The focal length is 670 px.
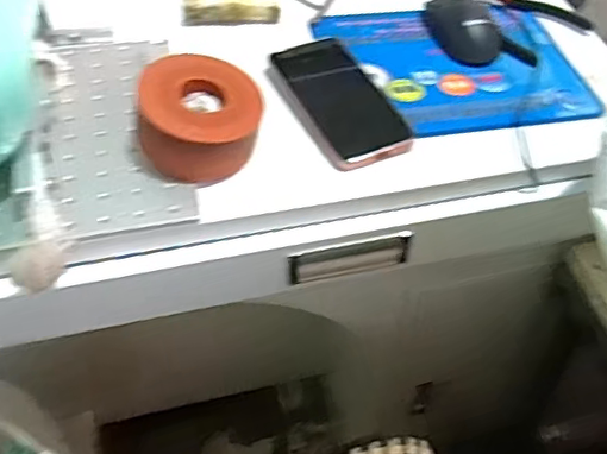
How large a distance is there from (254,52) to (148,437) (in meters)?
0.692

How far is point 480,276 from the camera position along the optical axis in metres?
0.744

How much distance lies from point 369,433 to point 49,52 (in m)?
0.586

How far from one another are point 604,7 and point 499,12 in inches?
15.27

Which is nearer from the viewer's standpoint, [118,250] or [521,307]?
[118,250]

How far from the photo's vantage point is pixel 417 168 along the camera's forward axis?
57.1 cm

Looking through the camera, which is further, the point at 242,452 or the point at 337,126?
the point at 242,452

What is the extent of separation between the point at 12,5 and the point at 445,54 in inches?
15.47

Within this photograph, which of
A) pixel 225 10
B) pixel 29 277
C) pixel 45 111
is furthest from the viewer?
pixel 225 10

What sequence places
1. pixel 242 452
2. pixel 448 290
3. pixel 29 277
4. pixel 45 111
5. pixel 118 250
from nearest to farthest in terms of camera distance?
pixel 29 277, pixel 118 250, pixel 45 111, pixel 448 290, pixel 242 452

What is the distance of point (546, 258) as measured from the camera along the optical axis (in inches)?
26.55

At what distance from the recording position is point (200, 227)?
1.713ft

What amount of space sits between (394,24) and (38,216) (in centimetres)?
40.0

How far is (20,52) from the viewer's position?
54.5 cm

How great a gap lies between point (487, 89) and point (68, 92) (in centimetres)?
38.3

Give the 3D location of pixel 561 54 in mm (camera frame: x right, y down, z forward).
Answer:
(269, -181, 671)

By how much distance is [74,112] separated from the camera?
59.2 centimetres

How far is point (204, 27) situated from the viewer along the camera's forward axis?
69.2 centimetres

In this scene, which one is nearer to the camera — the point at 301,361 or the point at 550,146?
the point at 550,146

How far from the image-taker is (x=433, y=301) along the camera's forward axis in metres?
0.790

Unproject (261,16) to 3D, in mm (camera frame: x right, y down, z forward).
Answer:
(-43, -218, 693)

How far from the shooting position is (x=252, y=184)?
0.552 metres

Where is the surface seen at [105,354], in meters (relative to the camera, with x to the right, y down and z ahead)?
(-0.301, 0.196, 1.070)
